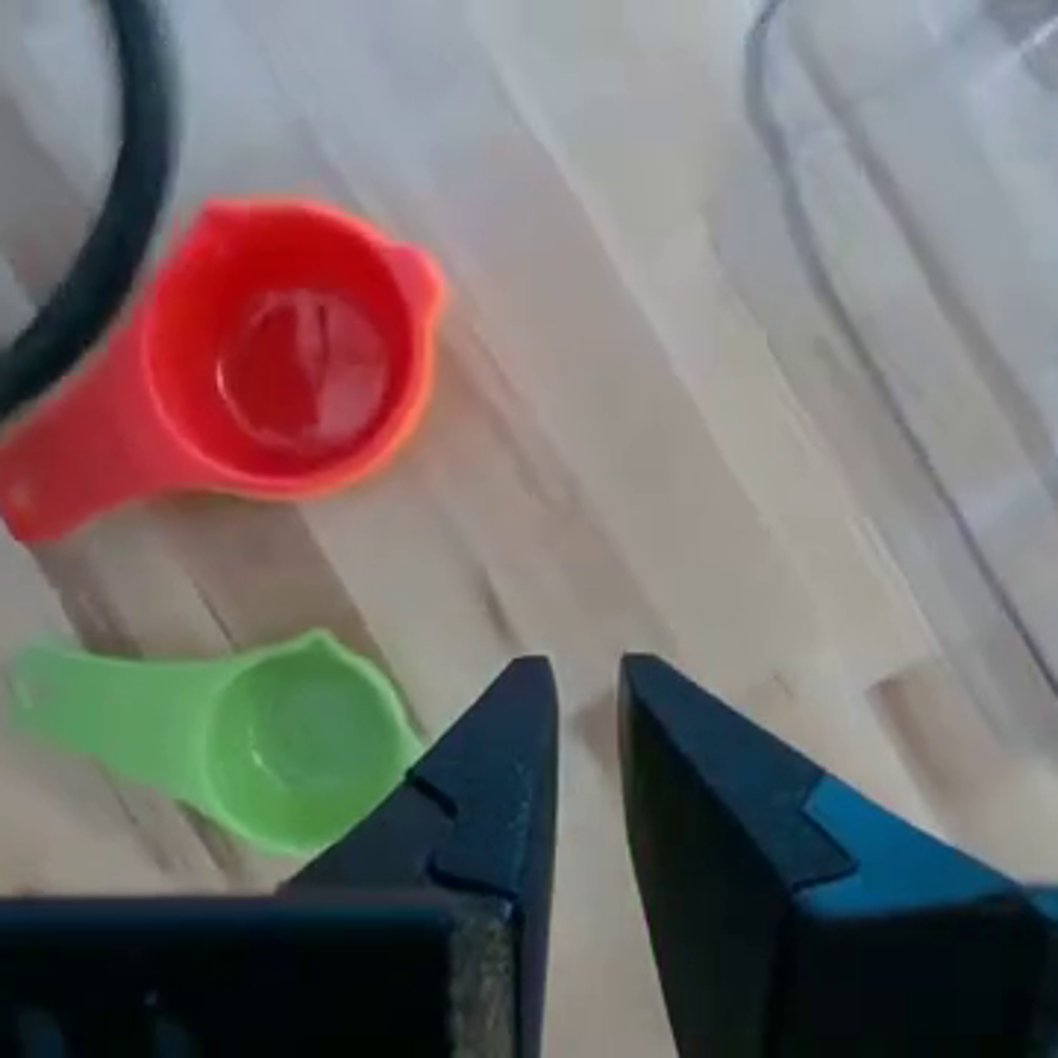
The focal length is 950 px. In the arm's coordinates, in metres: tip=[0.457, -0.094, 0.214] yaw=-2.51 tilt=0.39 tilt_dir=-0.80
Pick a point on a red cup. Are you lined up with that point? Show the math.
Red cup: at (280, 368)
Spot straight below the gripper: (567, 602)
Error right in the picture ≈ -0.094 m
Error up in the picture ≈ 0.077 m
Picture right, in the arm's axes = (cos(yaw), sin(yaw)) = (cos(-2.51), sin(-2.51)) = (-0.807, -0.590)
Picture up, in the arm's axes = (-sin(yaw), cos(yaw)) = (0.590, -0.807)
Move = error right × picture right + error up × picture up = -0.094 × (-0.807, -0.590) + 0.077 × (0.590, -0.807) = (0.121, -0.007) m
Goal = tip + move = (0.457, -0.094) + (0.121, -0.007) = (0.578, -0.101) m
Length of the move = √(0.121² + (-0.007)²) = 0.121 m
Lined up (within 0.02 m)? 0.121 ≥ 0.02, so no
